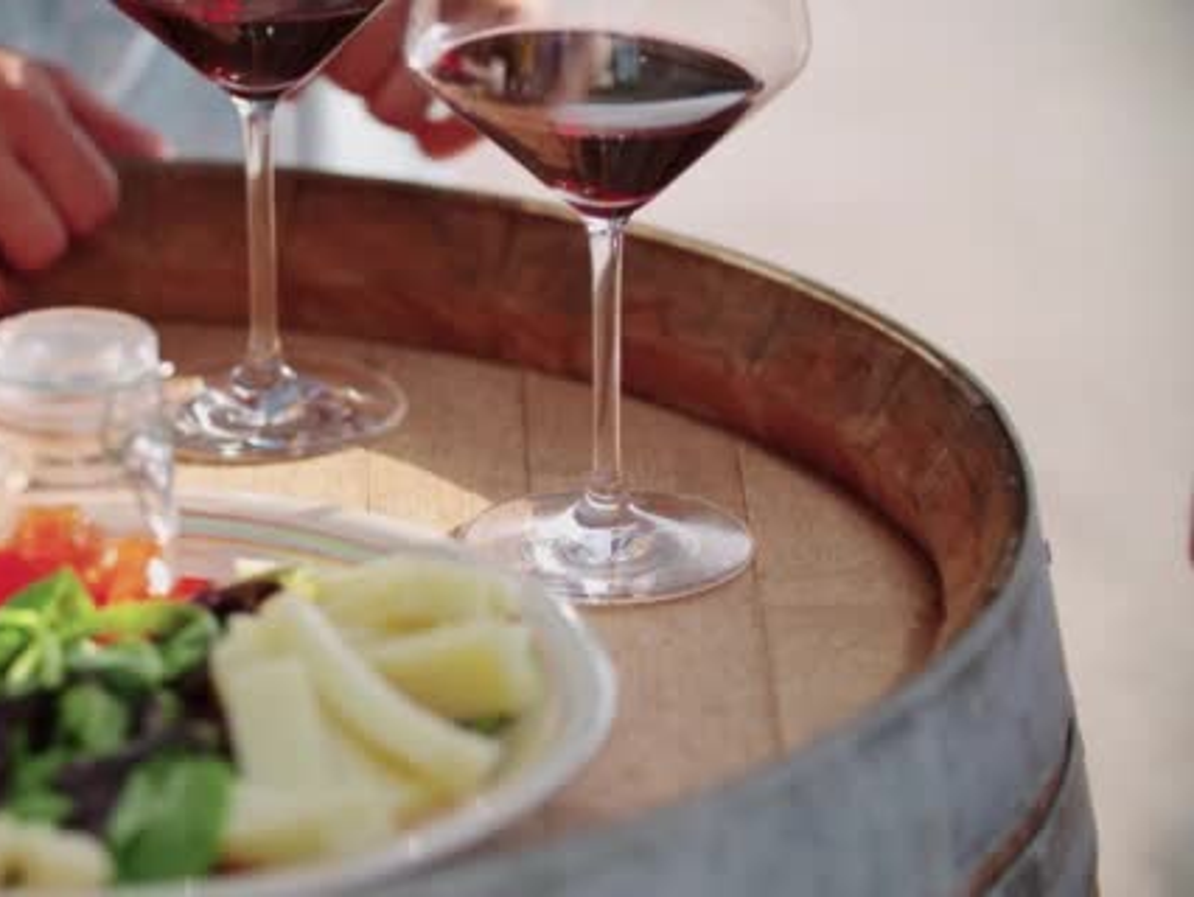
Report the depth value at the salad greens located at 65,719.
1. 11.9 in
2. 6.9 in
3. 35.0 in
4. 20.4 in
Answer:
3
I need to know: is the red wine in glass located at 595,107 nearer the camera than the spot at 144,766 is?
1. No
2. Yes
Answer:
1
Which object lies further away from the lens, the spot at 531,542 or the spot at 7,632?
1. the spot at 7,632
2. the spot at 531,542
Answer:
2
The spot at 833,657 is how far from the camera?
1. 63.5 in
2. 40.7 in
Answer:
2
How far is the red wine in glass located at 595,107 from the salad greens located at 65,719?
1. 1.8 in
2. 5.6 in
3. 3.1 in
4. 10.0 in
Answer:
4
